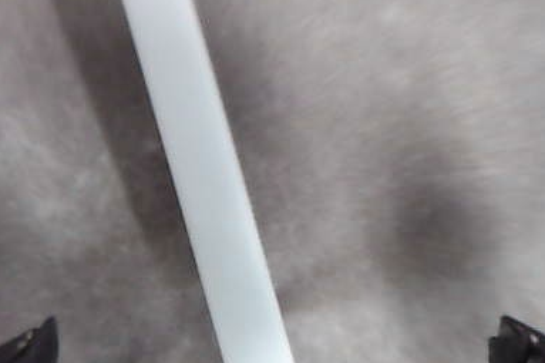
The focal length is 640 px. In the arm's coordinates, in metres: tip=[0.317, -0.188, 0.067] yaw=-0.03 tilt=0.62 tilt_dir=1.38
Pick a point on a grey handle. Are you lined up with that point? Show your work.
Grey handle: pixel (201, 161)
Going straight down, the gripper lands at: (259, 349)
Offset right in the image ~ -0.018 m
Offset up in the image ~ 0.051 m
Image right, in the arm's axes = (cos(yaw), sin(yaw)) = (cos(-0.03), sin(-0.03)) = (1.000, -0.030)
Image up, in the arm's axes = (-sin(yaw), cos(yaw)) = (0.030, 1.000)
Move = offset right * image right + offset up * image up = -0.018 * (1.000, -0.030) + 0.051 * (0.030, 1.000) = (-0.016, 0.052) m
New position = tip + move = (0.317, -0.188) + (-0.016, 0.052) = (0.301, -0.136) m
Length of the move = sqrt((-0.016)**2 + 0.052**2) = 0.054 m
Lined up (within 0.02 m)? 0.054 >= 0.02, so no
